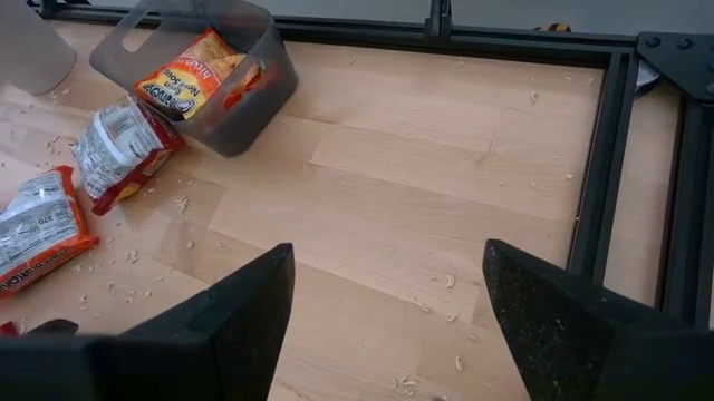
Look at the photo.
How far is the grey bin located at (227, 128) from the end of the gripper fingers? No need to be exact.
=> 12 in
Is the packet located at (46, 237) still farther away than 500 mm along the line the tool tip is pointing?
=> No
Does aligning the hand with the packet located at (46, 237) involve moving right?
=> No
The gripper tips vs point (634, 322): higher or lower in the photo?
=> Higher
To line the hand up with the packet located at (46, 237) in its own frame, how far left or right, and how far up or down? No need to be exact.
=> Left by 13 in, down by 4 in
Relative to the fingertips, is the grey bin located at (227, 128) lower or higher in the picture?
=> Higher
